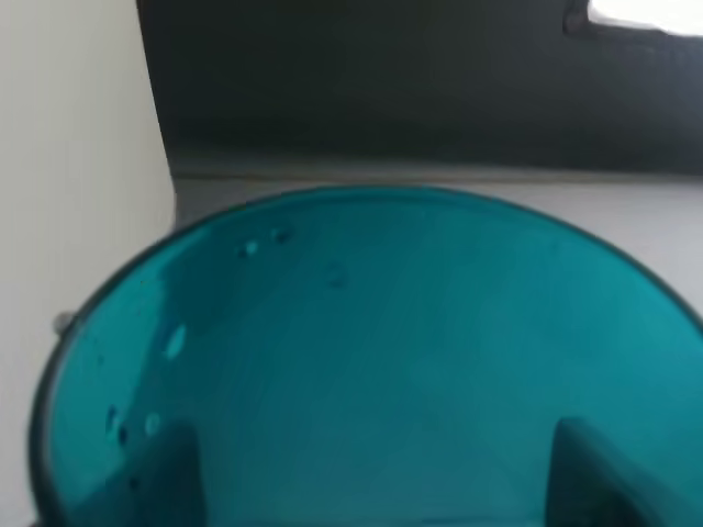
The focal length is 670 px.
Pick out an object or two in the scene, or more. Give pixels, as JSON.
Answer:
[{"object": "teal cup", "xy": [374, 363]}]

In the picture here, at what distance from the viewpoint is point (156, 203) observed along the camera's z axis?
54.2 centimetres
